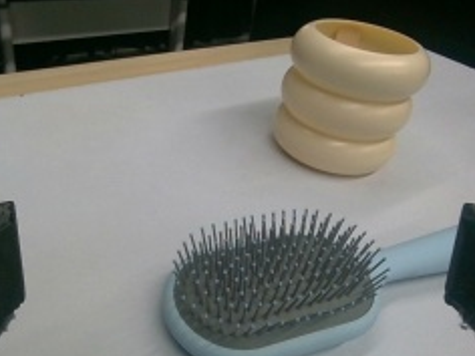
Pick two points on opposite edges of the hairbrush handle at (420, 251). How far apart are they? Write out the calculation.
True size ≈ 2.2 cm
Opposite edges: (418, 238), (425, 274)
Apparent size = √((425 - 418)² + (274 - 238)²) = 37 px
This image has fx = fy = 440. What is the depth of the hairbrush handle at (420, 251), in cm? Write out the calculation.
Distance = focal length · true size / apparent size = 440 · 2.2 / 37 = 26.2 cm
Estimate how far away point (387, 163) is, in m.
0.38
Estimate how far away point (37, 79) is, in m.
0.47
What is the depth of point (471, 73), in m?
0.60
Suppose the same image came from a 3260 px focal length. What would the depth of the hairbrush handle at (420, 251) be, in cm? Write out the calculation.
Distance = focal length · true size / apparent size = 3260 · 2.2 / 37 = 193.8 cm
